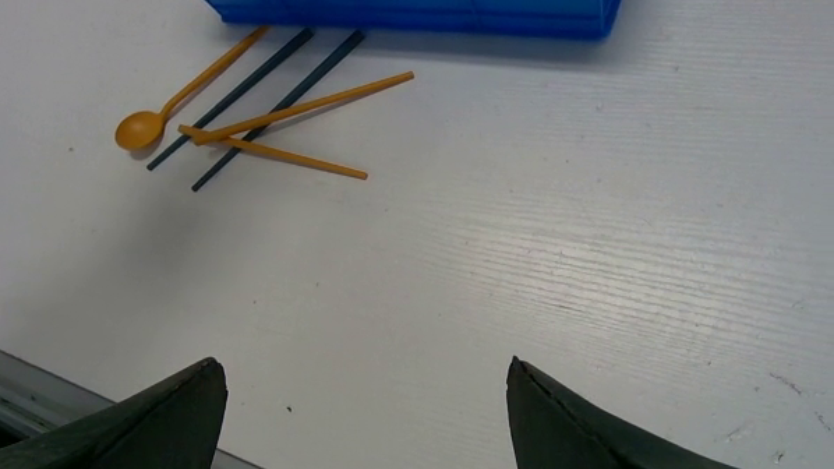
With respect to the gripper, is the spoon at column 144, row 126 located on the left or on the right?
left
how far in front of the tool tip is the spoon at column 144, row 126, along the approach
~35.7 cm
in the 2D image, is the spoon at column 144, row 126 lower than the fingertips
no
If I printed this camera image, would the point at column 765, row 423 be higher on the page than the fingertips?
no
